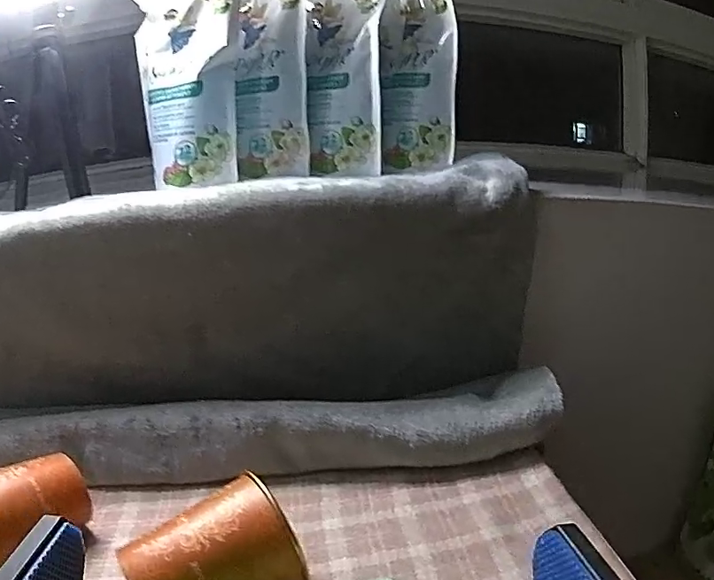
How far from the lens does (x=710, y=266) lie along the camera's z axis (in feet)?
1.436

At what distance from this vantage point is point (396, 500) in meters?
0.334

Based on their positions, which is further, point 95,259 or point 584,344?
point 584,344

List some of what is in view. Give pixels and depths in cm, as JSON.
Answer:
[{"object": "grey blanket roll", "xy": [160, 431], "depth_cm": 34.4}]

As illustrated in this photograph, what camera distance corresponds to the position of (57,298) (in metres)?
0.346

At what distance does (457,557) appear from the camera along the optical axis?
0.281 metres

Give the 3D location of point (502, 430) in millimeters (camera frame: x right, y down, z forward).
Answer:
(101, 93, 356)

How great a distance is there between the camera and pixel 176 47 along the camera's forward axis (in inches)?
17.07

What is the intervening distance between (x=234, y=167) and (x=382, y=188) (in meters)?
0.148

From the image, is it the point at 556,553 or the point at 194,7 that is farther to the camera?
the point at 194,7

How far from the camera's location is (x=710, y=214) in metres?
0.423

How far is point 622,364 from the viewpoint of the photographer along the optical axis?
447 millimetres

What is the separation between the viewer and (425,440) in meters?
0.349

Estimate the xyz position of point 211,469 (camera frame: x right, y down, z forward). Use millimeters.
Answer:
(-98, 121, 346)

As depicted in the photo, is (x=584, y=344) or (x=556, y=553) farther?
(x=584, y=344)

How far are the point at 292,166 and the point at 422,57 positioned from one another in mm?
158

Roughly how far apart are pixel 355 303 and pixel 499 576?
208mm

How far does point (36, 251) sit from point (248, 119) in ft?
0.702
